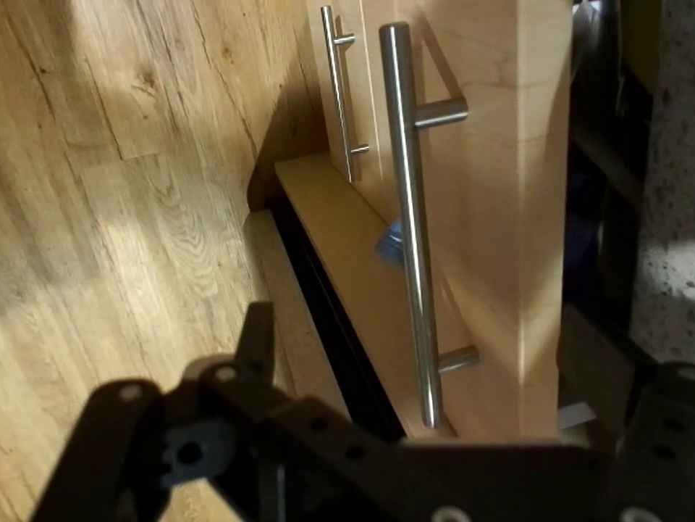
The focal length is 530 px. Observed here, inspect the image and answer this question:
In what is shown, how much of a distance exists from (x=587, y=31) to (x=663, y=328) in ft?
0.455

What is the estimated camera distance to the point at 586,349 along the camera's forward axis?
0.148 metres

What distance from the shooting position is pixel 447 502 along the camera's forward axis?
73 mm

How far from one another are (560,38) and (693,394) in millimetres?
116

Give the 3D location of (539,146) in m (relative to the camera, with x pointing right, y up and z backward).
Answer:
(0.066, 0.040, -0.188)

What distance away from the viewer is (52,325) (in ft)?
3.272

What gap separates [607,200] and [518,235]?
87 mm

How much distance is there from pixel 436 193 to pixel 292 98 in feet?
2.437

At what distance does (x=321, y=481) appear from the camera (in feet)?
0.267

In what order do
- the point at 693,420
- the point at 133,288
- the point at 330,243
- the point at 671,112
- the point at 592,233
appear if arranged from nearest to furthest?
the point at 693,420, the point at 671,112, the point at 592,233, the point at 330,243, the point at 133,288

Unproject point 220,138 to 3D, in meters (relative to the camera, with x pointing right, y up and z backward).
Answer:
(-0.229, 0.219, -0.942)

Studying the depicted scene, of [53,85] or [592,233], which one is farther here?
[53,85]

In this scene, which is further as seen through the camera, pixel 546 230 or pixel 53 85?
pixel 53 85

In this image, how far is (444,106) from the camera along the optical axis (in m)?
0.215

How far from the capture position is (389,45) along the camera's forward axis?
0.200 meters

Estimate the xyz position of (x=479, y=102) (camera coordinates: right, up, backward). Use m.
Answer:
(0.050, 0.060, -0.205)

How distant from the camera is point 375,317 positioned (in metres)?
0.467

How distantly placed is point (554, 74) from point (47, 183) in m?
0.929

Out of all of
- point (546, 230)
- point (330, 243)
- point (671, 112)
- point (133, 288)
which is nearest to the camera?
point (671, 112)

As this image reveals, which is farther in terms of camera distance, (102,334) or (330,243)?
(102,334)

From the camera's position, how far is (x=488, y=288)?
23.9 cm

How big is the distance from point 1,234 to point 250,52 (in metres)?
0.544

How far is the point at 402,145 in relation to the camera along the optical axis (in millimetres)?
215
